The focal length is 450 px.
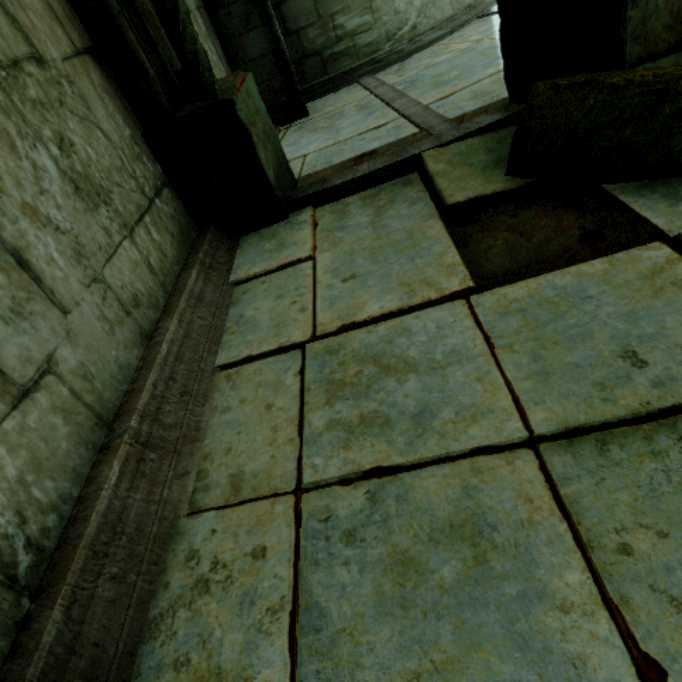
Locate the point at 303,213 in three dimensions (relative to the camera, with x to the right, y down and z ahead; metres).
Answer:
(-0.29, -0.97, 3.36)

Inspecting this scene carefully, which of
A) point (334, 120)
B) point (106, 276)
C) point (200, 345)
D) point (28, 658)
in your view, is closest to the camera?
point (28, 658)

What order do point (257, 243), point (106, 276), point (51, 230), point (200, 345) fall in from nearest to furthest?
point (51, 230) → point (106, 276) → point (200, 345) → point (257, 243)

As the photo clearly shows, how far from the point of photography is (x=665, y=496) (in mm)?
1290

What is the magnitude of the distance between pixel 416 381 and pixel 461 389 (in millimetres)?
180

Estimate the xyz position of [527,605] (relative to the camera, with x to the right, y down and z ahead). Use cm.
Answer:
(46, 65, 119)

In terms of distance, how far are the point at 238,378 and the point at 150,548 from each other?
2.86 feet

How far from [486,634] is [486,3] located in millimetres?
8597

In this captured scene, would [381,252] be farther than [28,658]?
Yes

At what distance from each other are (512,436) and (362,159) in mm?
3161

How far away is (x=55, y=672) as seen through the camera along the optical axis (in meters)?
1.26

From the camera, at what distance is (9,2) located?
1979mm

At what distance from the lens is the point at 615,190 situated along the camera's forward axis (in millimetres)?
2380

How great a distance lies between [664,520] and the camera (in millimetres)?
1250

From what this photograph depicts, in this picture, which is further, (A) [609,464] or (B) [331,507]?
(B) [331,507]

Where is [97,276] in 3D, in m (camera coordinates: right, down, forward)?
(-1.19, -0.32, 2.10)

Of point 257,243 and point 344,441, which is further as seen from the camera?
point 257,243

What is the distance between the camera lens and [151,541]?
1597 millimetres

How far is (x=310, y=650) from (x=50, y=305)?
5.17 feet

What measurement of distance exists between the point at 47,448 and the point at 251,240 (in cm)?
213

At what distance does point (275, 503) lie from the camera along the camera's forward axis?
160cm

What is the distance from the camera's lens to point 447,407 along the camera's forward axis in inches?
66.0

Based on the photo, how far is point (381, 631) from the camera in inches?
48.8
